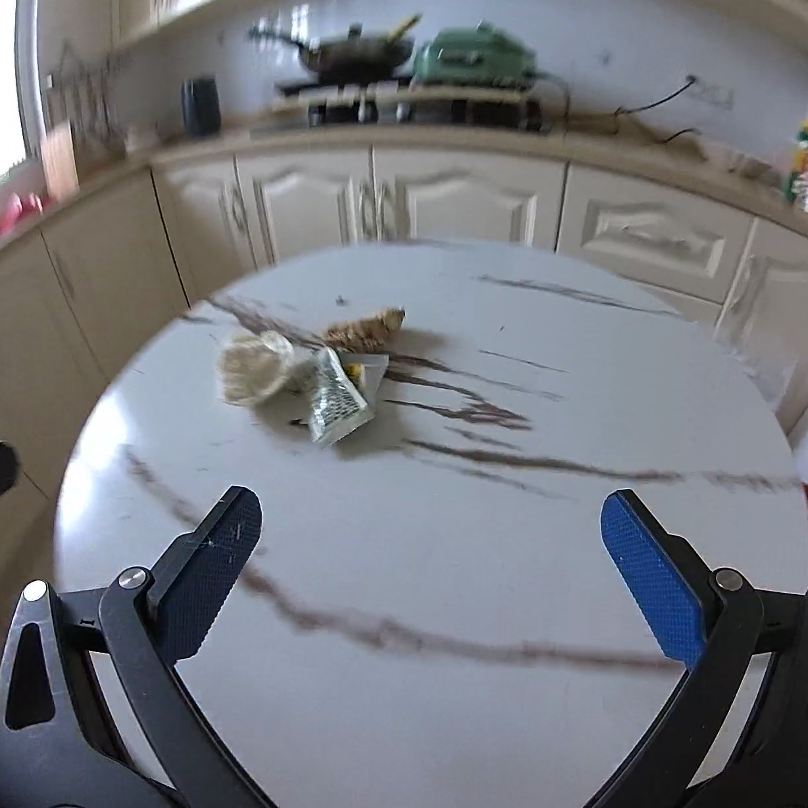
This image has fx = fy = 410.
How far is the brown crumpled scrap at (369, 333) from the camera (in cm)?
29.8
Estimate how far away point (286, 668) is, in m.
0.14
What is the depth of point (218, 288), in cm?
115.1
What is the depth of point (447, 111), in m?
0.88
